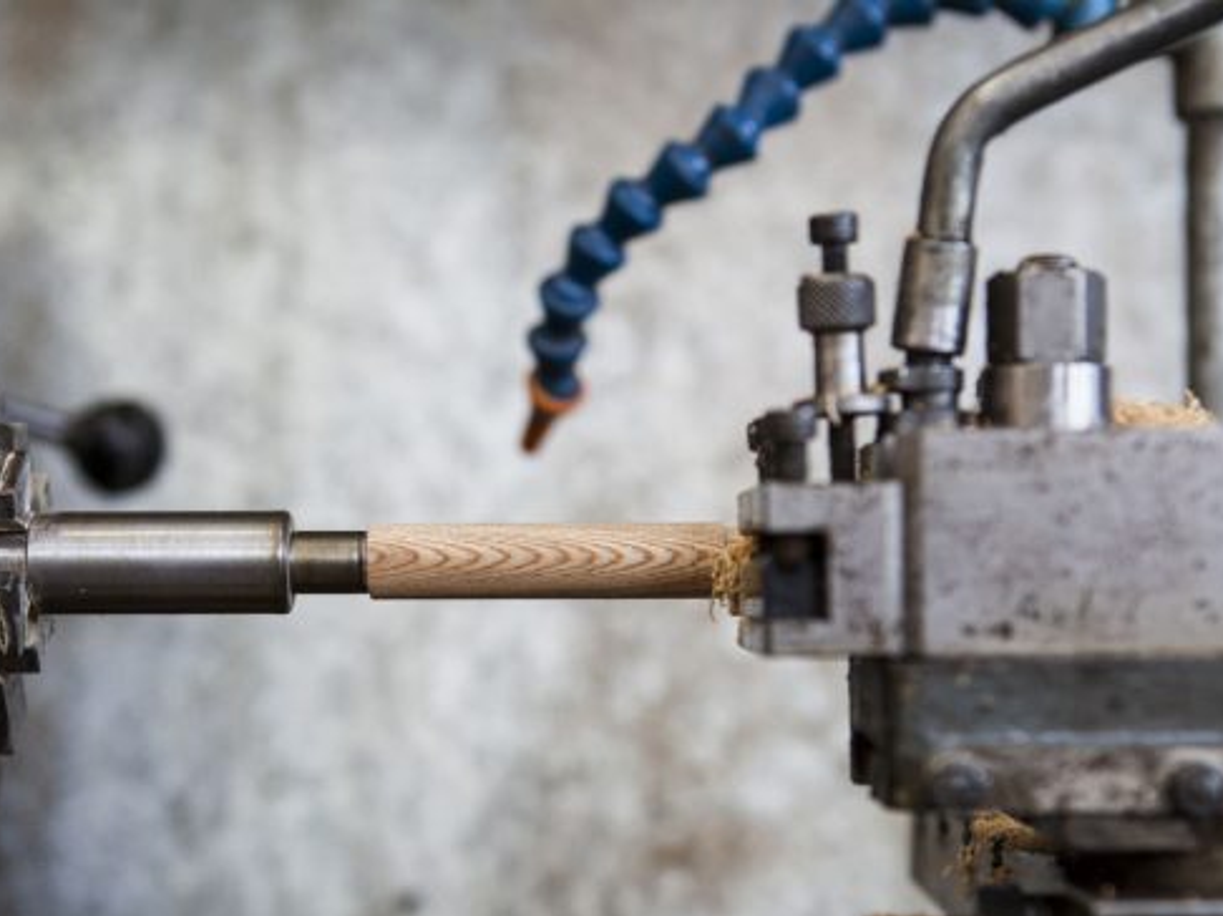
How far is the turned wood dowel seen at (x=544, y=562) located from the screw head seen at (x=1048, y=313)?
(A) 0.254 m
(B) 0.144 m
B
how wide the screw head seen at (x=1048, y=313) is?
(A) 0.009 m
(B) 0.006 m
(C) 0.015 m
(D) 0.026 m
D
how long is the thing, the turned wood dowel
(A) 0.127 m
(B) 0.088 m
B
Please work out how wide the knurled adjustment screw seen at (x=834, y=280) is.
0.017 m
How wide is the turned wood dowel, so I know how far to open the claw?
0.017 m
